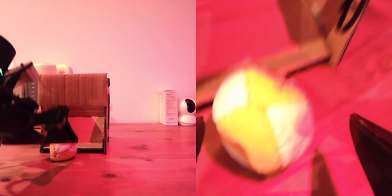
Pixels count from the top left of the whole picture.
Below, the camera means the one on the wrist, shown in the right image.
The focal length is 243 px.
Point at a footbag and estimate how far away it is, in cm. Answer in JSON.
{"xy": [262, 120], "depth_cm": 11.3}
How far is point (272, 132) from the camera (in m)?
0.113
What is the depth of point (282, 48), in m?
0.184
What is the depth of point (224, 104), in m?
0.122
